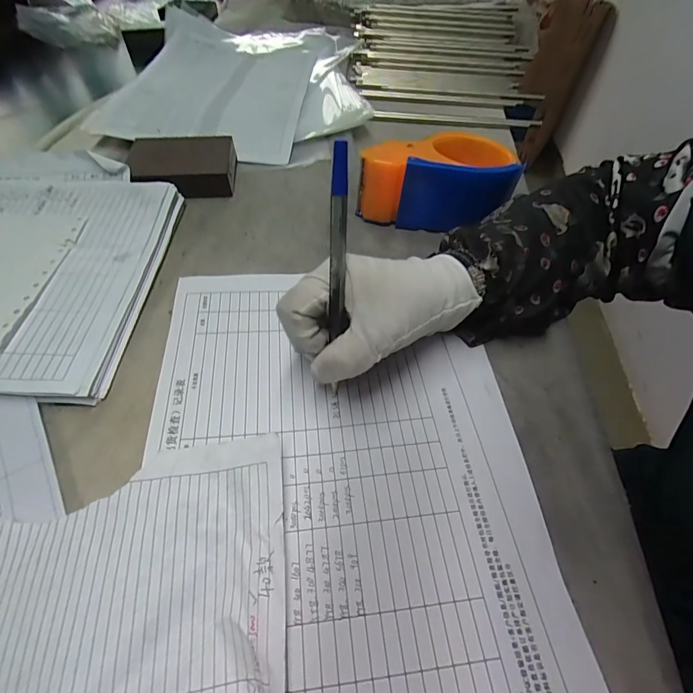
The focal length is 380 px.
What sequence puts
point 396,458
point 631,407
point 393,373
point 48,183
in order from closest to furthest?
point 396,458 < point 393,373 < point 48,183 < point 631,407

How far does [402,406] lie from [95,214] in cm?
29.7

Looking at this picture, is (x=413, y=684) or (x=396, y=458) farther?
(x=396, y=458)

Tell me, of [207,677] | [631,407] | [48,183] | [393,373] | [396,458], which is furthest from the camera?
[631,407]

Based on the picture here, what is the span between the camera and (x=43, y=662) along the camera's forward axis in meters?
0.153

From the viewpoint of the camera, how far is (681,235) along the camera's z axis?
229mm

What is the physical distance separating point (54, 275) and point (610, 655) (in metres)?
0.396

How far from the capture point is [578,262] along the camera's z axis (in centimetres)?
26.0

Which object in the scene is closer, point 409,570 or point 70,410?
point 409,570

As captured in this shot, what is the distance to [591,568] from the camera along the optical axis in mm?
189

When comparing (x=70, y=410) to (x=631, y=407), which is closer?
(x=70, y=410)

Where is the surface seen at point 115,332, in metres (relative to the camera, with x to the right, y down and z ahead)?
(-0.155, -0.009, 0.254)

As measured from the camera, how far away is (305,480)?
21.0 centimetres

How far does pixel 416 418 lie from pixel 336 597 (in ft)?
0.340

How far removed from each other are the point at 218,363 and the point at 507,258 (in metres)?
0.198

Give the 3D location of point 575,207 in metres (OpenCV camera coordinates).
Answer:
(0.158, -0.096, 0.261)

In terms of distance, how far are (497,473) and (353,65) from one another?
0.637 metres

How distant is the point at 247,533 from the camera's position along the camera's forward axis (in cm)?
18.2

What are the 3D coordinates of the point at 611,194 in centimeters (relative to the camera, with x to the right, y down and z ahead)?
(18.6, -10.6, 26.6)

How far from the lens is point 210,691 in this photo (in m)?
0.157

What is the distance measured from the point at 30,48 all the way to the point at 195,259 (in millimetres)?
736

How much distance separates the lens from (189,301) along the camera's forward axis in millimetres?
281

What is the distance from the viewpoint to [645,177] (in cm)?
25.0
